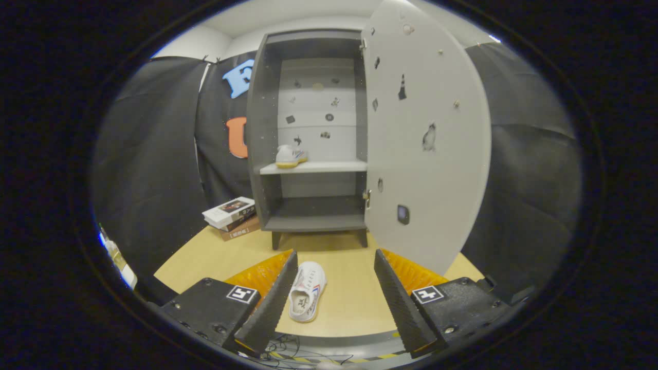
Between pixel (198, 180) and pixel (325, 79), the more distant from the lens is pixel (198, 180).
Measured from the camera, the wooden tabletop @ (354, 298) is 33.5 centimeters away.
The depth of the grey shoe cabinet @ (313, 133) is 70.0 centimeters.
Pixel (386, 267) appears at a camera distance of 10.9 centimeters.
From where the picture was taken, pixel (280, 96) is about 63.4 centimeters away.
